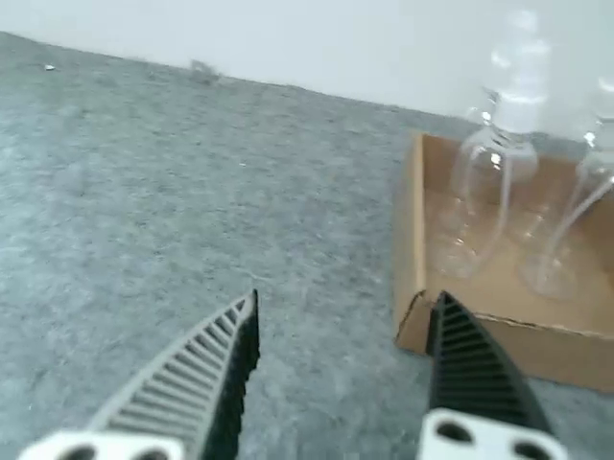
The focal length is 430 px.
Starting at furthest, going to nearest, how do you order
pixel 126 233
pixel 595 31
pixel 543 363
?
pixel 595 31 > pixel 126 233 > pixel 543 363

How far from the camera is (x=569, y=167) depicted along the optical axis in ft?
1.124

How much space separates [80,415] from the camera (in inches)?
8.80

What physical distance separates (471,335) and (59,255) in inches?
11.53

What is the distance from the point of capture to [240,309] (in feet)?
0.392

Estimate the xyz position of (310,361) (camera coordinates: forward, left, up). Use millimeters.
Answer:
(249, -3, -75)

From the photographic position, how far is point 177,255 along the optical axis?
31.5cm

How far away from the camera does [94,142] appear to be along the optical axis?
40.6 cm

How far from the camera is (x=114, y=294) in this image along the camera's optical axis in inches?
11.18

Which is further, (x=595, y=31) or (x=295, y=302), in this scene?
(x=595, y=31)

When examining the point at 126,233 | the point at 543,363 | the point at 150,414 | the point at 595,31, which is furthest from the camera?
the point at 595,31

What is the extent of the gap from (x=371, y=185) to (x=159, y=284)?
0.204 m

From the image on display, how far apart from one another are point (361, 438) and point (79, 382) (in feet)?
0.509

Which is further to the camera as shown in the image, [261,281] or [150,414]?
[261,281]

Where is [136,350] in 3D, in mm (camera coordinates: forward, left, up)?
(255, 99, -69)

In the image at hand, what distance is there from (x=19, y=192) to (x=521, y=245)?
1.338ft

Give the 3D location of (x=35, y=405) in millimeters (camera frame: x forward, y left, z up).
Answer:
(227, 141, -91)

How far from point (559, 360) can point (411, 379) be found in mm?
85

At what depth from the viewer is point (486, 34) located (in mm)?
464

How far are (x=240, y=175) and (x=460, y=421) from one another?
0.327 metres

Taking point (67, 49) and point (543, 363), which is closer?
point (543, 363)

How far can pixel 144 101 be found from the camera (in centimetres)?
46.3

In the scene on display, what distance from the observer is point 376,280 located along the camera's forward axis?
0.307 metres
